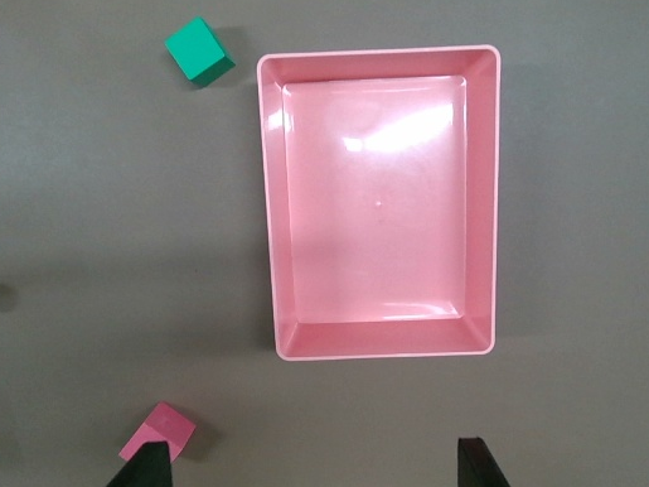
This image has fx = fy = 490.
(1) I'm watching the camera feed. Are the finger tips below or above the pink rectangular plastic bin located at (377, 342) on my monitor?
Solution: below
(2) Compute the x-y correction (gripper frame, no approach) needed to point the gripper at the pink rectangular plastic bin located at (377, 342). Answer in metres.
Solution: right: 0.050m / down: 0.074m
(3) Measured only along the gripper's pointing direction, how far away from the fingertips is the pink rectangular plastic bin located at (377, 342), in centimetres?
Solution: approx. 40.0cm
